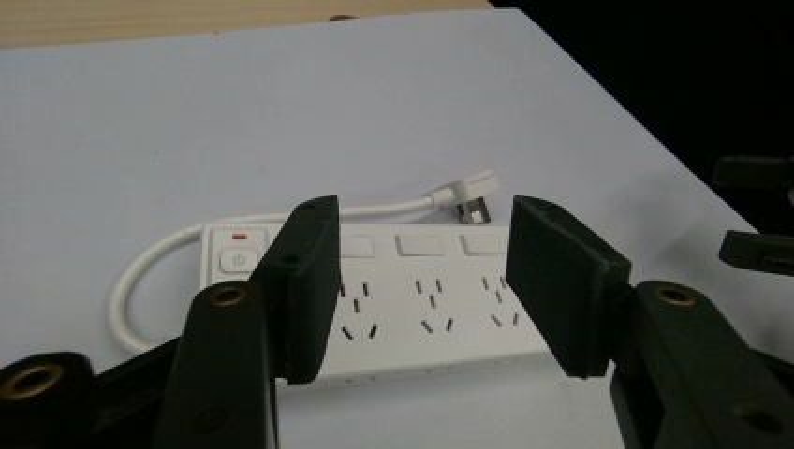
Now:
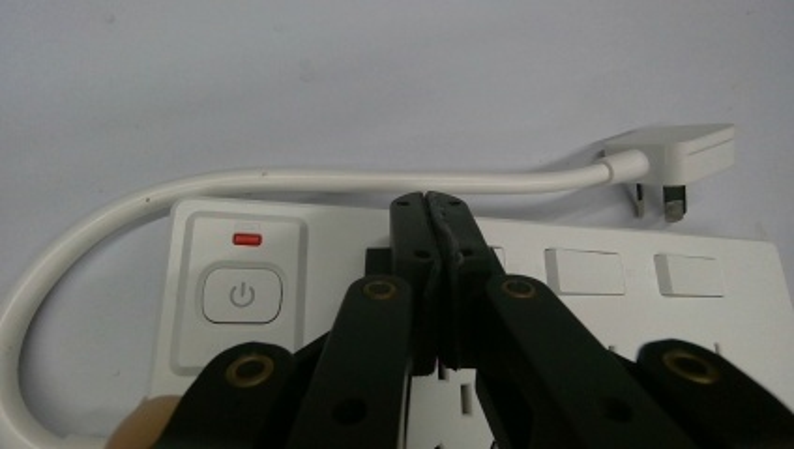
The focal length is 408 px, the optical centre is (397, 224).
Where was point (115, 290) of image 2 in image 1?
[166, 280]
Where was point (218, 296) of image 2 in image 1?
[227, 261]
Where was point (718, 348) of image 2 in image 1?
[501, 280]
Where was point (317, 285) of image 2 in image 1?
hidden
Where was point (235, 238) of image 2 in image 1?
[233, 237]
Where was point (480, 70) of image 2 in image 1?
[361, 159]
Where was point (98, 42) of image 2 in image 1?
[151, 163]
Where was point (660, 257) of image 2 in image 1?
[462, 236]
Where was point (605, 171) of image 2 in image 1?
[429, 199]
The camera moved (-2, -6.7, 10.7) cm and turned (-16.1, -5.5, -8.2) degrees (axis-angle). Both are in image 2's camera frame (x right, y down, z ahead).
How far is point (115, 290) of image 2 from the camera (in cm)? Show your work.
Same point in image 1: (166, 280)
Lens distortion: small
Without the rotation = (166, 280) rotated by (16.1, 5.5, 8.2) degrees = (216, 135)
Disparity in y = 135 − 290 = -155 px
Pixels from centre = 135 − 224 = -89 px
Depth = (focal length × move down − pixels from centre × move ahead) ÷ disparity = (408 × (-6.7) − (-89) × 10.7) ÷ (-155) = (-2733.6 − (-952.3)) ÷ (-155) = -1781.3 ÷ (-155) = 11.5 cm
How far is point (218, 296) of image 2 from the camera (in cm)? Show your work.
Same point in image 1: (227, 261)
Lens distortion: small
Without the rotation = (227, 261) rotated by (16.1, 5.5, 8.2) degrees = (273, 124)
Disparity in y = 124 − 296 = -172 px
Pixels from centre = 124 − 224 = -100 px
Depth = (focal length × move down − pixels from centre × move ahead) ÷ disparity = (408 × (-6.7) − (-100) × 10.7) ÷ (-172) = (-2733.6 − (-1070)) ÷ (-172) = -1663.6 ÷ (-172) = 9.7 cm
